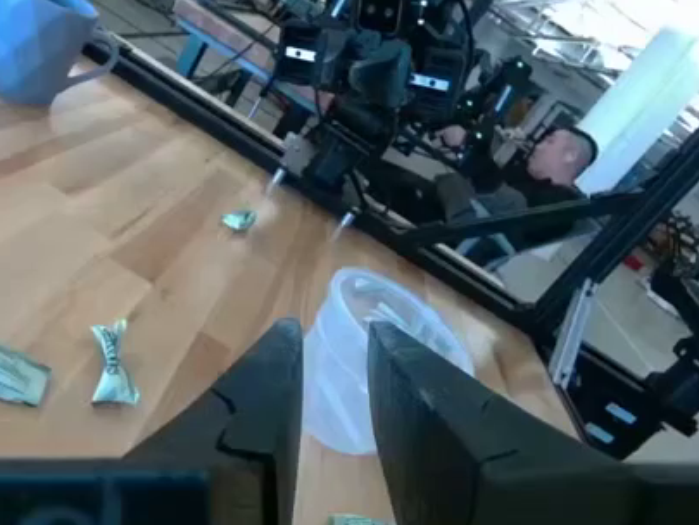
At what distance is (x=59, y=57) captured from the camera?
478mm

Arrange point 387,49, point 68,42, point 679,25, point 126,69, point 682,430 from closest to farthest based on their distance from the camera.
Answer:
1. point 68,42
2. point 387,49
3. point 126,69
4. point 682,430
5. point 679,25

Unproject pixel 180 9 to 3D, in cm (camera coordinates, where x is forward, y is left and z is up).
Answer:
(162.7, 51.2, 76.4)

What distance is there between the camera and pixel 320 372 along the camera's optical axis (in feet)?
1.169

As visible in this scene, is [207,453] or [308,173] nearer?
[207,453]

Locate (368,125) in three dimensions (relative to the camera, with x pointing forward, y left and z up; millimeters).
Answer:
(700, -22, 171)

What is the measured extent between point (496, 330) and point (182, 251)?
0.465 m

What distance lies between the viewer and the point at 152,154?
1.860ft

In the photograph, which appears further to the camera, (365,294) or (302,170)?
(302,170)

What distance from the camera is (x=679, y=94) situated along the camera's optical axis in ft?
11.592

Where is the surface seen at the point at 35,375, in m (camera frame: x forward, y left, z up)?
(0.263, 0.156, -0.056)

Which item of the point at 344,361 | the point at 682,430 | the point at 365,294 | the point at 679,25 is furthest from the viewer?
the point at 679,25

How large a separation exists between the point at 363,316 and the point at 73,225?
21.7cm

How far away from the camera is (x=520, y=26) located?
14.379ft

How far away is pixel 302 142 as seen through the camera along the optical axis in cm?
75.5

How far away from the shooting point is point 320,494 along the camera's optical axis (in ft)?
1.041

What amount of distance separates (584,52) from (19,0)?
4.532 metres

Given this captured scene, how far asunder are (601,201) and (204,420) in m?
0.774

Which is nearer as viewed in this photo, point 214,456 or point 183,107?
point 214,456

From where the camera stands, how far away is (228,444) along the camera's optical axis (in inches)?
2.40

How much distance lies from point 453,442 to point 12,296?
30.4 centimetres

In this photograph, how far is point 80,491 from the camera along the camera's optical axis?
0.110 feet

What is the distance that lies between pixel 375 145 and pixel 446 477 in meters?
0.666
